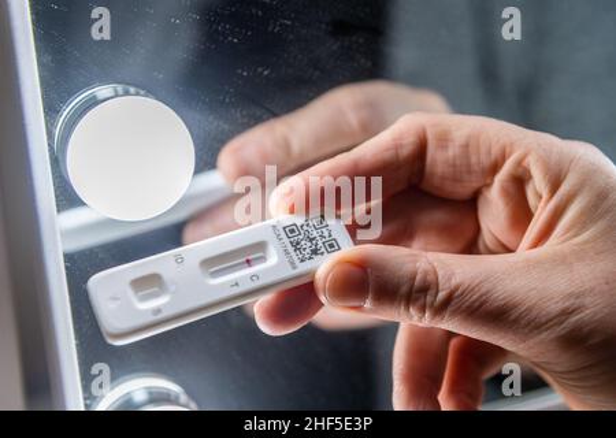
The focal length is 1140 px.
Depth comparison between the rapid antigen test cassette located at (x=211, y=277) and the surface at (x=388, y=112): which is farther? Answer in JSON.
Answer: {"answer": "surface at (x=388, y=112)"}
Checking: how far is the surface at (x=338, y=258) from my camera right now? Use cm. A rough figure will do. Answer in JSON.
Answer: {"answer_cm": 30}
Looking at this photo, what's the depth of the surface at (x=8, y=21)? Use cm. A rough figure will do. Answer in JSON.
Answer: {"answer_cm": 30}
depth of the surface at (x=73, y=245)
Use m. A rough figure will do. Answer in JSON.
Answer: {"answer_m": 0.31}
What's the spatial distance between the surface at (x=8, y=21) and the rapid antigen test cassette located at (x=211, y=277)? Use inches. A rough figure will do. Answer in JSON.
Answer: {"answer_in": 3}
